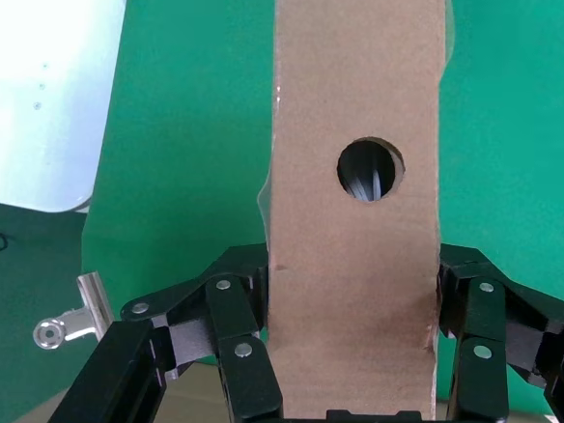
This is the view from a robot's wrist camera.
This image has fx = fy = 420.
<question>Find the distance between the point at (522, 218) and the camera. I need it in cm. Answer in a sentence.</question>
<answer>As far as I can tell, the point at (522, 218) is 31 centimeters from the camera.</answer>
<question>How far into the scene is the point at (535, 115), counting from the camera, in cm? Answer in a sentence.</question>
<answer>The point at (535, 115) is at a depth of 32 centimeters.</answer>
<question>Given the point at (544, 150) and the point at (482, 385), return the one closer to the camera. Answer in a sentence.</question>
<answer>Of the point at (544, 150) and the point at (482, 385), nearest the camera position is the point at (482, 385).</answer>
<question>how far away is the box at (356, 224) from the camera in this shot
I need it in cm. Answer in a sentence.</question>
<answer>Seen from the camera, the box at (356, 224) lies at a depth of 13 centimeters.</answer>
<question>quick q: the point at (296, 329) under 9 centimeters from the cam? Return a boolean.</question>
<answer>False</answer>
